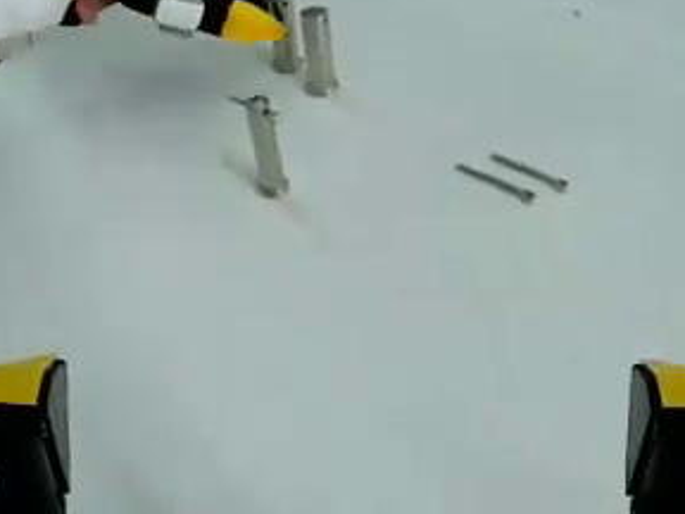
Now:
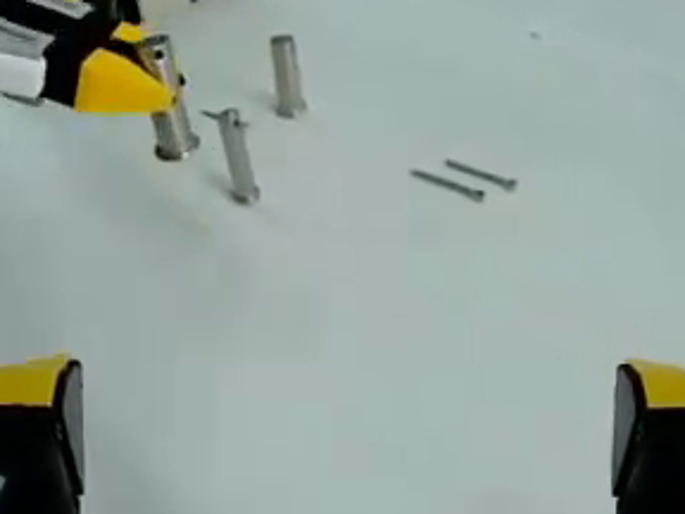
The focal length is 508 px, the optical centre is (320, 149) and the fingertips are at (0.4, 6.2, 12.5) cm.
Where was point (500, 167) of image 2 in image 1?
[549, 166]
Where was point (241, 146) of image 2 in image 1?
[270, 136]
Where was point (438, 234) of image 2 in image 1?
[476, 233]
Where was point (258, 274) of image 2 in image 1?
[284, 269]
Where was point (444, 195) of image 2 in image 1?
[488, 193]
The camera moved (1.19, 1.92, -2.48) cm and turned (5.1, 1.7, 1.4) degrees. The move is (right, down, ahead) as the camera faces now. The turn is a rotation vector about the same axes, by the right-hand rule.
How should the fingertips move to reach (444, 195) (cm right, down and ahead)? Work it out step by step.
In image 1: (488, 193)
Lens distortion: small
With the camera's turn undone = (488, 193) rotated by (-5.1, -1.7, -1.4) degrees = (475, 234)
Disparity in y = 234 - 195 = 39 px
Pixels from centre = 234 - 149 = 85 px
Depth = (focal length · move down - pixels from centre · move ahead) / disparity = (508 · 1.92 - 85 · (-2.48)) / 39 = (975.36 - (-210.8)) / 39 = 1186.16 / 39 = 30.4 cm
Right of the camera ≈ 7.6 cm
Down from the camera ≈ 2.9 cm
From the fingertips = (right, down, depth) - fingertips = (7.6, 2.9, 30.4) - (0.4, 6.2, 12.5) = (7.2, -3.3, 17.9) cm
Would the fingertips close on that exact spot? no
